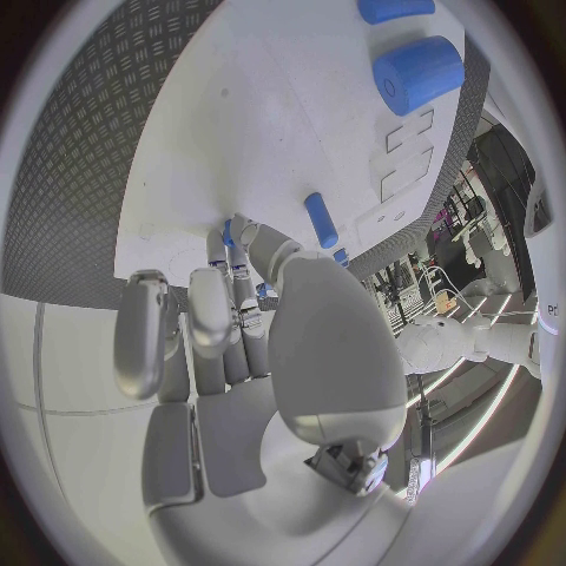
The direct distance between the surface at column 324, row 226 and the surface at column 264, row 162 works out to 61 mm.
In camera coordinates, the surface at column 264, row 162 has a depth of 97 mm.
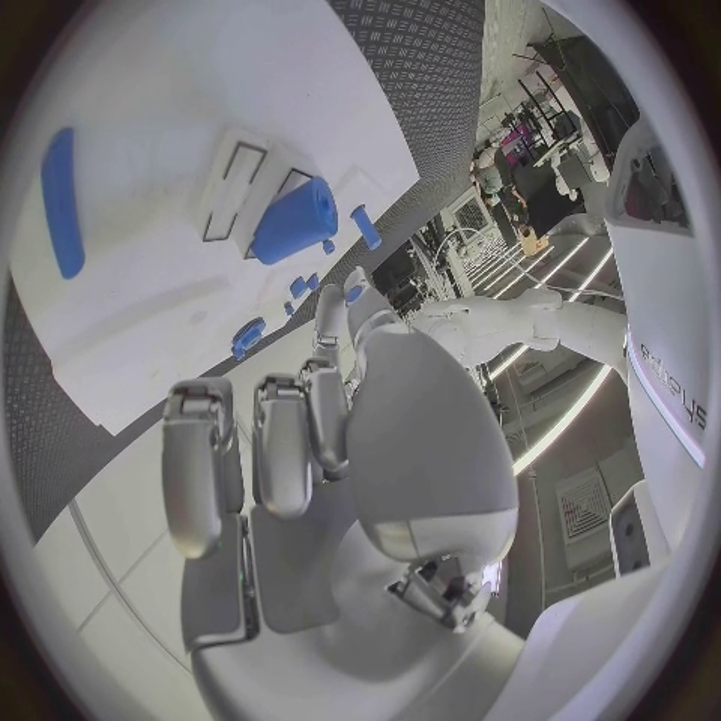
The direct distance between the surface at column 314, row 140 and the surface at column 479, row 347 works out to 377 mm.
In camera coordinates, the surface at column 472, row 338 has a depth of 342 mm.
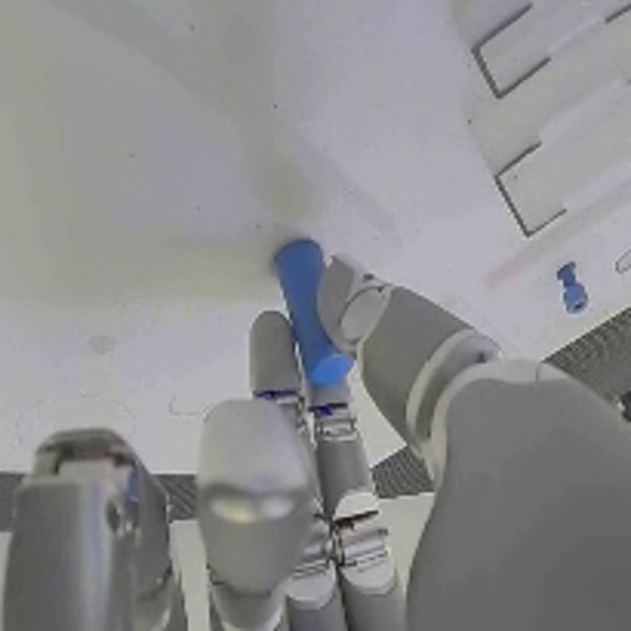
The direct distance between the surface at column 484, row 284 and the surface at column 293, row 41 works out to 140 mm.
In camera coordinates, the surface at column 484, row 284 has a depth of 197 mm.
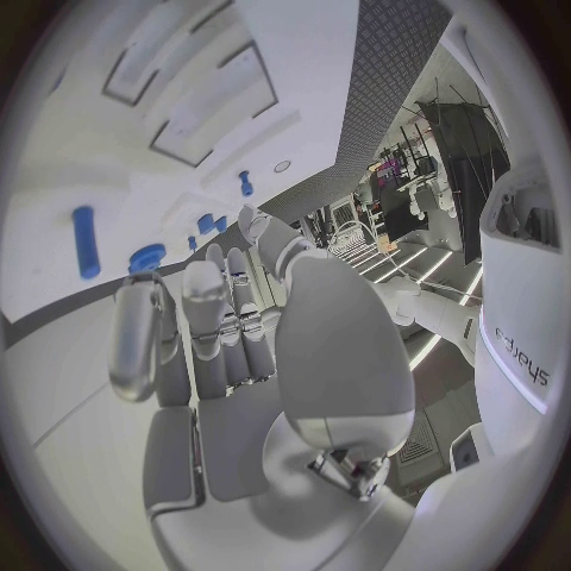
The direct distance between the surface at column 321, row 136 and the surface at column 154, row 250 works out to 255 mm.
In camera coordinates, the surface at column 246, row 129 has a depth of 99 mm.
